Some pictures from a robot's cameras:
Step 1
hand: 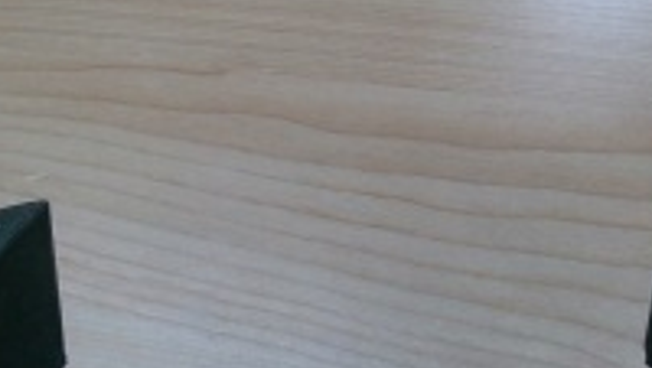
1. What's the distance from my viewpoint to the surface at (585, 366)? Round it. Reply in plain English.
Close to 16 centimeters.
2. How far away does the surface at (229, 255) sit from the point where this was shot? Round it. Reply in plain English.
18 centimeters or so.
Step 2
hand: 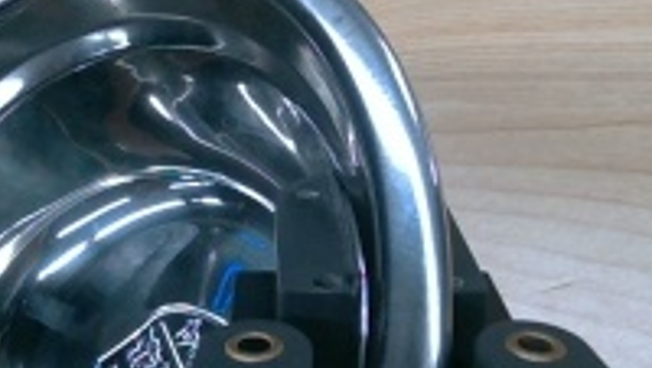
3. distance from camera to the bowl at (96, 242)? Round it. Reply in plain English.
The depth is 15 centimeters.
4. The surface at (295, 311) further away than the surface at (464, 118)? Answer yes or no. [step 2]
no
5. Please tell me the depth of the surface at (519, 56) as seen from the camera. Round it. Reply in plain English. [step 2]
It's 21 centimeters away.
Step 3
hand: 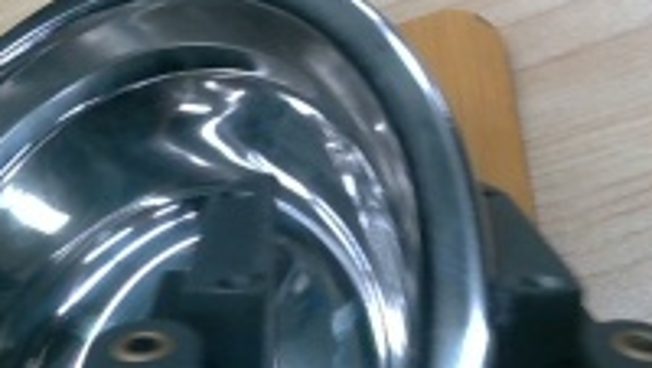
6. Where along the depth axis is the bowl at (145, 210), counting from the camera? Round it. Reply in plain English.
The bowl at (145, 210) sits about 16 centimeters away.
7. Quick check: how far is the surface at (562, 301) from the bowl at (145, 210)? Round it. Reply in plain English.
Around 10 centimeters.
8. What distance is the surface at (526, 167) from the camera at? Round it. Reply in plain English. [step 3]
Maybe 13 centimeters.
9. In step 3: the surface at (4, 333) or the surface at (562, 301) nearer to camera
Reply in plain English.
The surface at (562, 301) is nearer the lens.
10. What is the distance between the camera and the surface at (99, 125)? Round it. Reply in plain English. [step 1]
The camera is 22 centimeters from the surface at (99, 125).
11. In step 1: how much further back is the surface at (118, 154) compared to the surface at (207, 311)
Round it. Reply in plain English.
3 centimeters behind.
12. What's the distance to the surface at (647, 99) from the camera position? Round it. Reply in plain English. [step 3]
Approximately 13 centimeters.
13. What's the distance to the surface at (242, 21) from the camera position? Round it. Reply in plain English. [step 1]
24 centimeters.
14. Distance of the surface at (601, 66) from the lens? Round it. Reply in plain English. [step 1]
Somewhere near 21 centimeters.
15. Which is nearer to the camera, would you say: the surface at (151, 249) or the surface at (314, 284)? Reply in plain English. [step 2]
The surface at (314, 284) is in front.
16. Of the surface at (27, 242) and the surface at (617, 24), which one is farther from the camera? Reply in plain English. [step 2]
the surface at (617, 24)
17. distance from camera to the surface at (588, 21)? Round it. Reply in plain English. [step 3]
I'd say 14 centimeters.
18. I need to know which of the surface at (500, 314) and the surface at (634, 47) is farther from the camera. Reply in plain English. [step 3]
The surface at (634, 47), I'd say.
